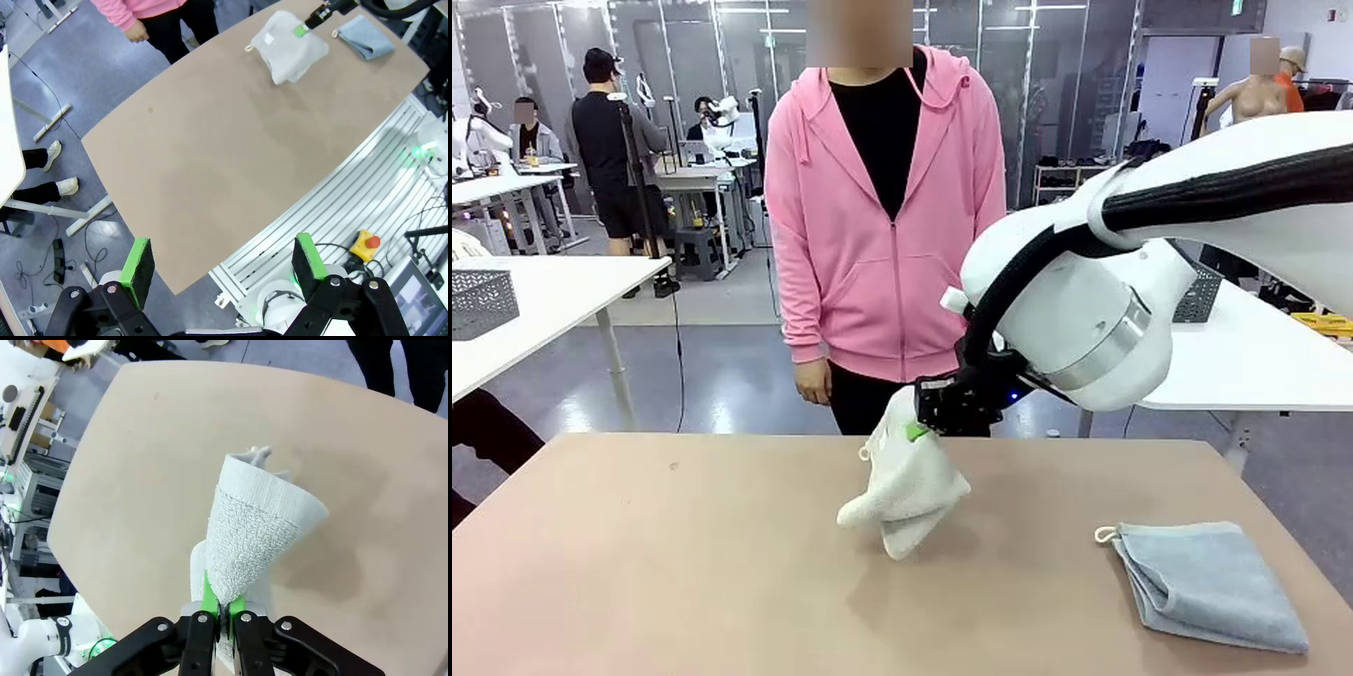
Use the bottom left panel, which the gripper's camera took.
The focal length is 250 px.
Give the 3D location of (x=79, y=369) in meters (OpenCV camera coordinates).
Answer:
(-2.181, -2.146, 2.915)

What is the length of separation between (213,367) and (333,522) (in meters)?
0.374

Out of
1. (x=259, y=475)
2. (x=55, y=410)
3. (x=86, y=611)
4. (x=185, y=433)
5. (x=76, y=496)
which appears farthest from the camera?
(x=55, y=410)

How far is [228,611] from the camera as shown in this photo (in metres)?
0.132

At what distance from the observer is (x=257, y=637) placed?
104mm

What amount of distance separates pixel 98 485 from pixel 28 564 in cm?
131.8

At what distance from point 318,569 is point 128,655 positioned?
26.7 cm

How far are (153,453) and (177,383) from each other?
6.46 inches

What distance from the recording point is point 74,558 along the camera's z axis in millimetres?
555

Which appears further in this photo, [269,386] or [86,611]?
[86,611]

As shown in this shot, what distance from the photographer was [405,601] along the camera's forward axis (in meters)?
0.242

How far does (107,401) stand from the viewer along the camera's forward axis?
611 mm

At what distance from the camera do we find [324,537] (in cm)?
30.6

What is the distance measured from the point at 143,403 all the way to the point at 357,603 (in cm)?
56.9

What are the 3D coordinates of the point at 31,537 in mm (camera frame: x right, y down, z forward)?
(-1349, 166, 1402)

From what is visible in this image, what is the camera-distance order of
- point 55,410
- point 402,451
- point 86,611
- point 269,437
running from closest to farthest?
point 402,451, point 269,437, point 86,611, point 55,410

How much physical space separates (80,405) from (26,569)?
208.9cm

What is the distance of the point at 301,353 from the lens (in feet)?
4.364

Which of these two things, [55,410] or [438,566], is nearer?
[438,566]

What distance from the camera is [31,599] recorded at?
4.720ft

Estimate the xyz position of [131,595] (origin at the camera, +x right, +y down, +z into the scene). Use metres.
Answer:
(-0.178, 0.156, 0.441)

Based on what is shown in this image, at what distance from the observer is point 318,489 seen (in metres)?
0.320

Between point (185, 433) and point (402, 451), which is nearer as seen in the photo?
point (402, 451)
